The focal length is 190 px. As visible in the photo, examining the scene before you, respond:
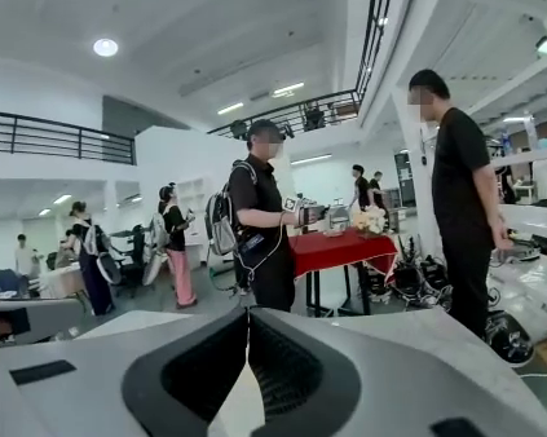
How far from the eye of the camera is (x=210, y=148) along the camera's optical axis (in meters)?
3.760

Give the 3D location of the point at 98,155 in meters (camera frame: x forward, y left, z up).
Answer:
(3.530, 4.231, 1.531)

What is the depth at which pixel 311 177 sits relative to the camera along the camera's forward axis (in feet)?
17.933

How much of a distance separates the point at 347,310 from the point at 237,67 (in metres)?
7.217

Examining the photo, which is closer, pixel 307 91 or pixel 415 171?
pixel 415 171

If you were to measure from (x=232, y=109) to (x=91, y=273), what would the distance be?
26.244ft

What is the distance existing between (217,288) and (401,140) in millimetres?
6248

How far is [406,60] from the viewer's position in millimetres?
1577

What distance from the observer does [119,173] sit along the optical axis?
385.5cm

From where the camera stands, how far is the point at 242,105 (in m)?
7.523

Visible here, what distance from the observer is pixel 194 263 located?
12.551 feet

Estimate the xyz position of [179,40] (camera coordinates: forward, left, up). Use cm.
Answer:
(374.0, 242.6, 485.1)

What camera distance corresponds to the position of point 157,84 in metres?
4.980

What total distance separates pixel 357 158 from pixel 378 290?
4467 mm

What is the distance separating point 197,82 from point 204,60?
41.12 inches

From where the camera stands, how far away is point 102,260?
6.398 ft

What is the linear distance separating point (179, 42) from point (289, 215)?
20.181ft

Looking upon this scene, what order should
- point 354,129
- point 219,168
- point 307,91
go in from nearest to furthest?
point 219,168 < point 354,129 < point 307,91

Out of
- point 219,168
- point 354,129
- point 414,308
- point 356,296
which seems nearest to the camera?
point 414,308

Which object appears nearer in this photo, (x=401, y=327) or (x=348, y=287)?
(x=401, y=327)

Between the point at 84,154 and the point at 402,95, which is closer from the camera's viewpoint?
the point at 402,95

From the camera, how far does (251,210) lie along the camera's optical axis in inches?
37.78

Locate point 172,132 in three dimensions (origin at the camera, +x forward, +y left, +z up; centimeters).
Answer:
(393.8, 232.6, 202.0)
